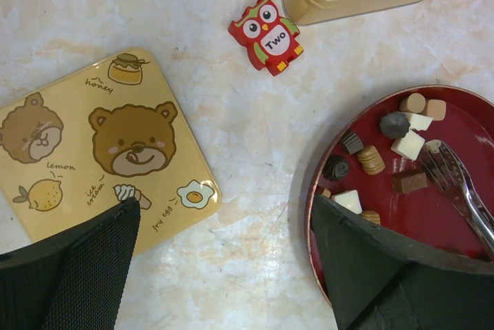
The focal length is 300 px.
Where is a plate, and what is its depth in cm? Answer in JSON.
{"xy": [420, 214], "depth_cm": 36.0}
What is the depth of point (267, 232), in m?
0.332
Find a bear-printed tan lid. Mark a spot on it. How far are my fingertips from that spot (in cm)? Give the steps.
Where the fingertips would meet: pixel (225, 203), depth ~ 14.9 cm
Bear-printed tan lid: pixel (88, 144), depth ~ 28.0 cm
Forward = object depth - fingertip depth = 28.0 - 14.9 = 13.1 cm
Right of the fingertips ~ -13.0 cm
Down from the fingertips ~ -3.9 cm
Total distance = sqrt(forward**2 + right**2 + down**2) = sqrt(13.1**2 + (-13.0)**2 + (-3.9)**2) = 18.9 cm
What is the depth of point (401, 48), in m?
0.341
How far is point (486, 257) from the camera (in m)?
0.383
